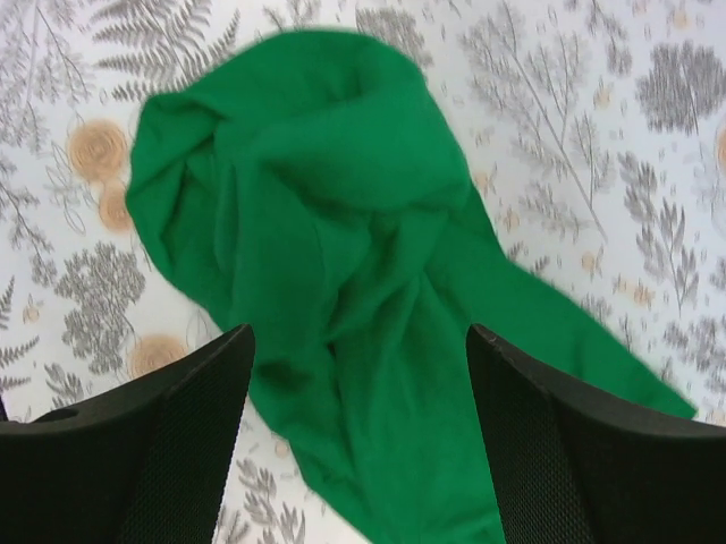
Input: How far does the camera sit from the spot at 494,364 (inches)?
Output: 4.7 in
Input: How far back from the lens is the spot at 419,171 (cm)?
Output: 20.7 cm
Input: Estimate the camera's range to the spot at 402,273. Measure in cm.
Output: 24.5 cm
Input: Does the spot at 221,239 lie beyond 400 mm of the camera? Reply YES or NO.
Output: NO
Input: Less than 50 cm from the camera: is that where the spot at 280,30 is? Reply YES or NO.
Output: YES
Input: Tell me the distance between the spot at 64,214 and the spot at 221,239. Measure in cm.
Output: 12.7 cm
